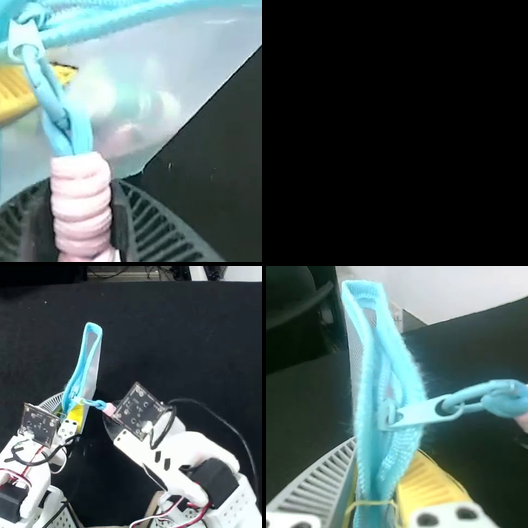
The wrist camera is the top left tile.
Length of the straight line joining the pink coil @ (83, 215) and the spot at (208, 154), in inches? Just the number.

9.7

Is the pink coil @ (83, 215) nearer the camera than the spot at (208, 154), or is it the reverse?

pink coil @ (83, 215)

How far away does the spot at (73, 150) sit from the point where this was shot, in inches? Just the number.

5.0

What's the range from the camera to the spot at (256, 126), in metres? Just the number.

0.381

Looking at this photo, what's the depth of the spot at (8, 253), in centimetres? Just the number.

10.1

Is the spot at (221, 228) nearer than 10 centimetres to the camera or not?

No

